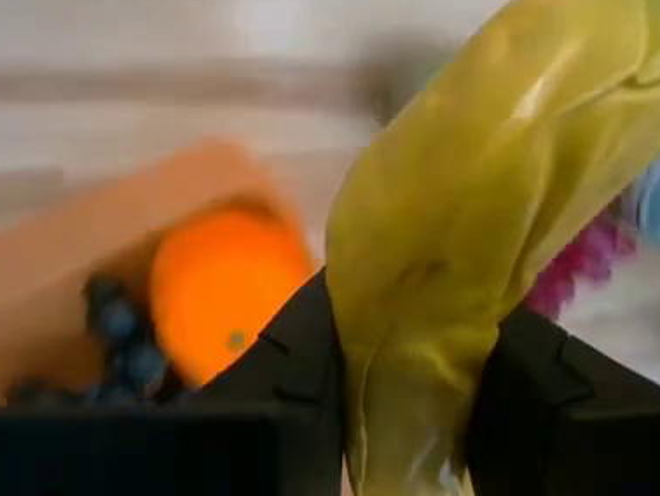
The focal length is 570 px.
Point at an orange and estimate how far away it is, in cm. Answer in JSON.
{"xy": [231, 262], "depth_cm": 22.3}
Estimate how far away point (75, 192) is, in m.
0.24
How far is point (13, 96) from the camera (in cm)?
21.7
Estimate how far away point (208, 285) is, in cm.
22.1
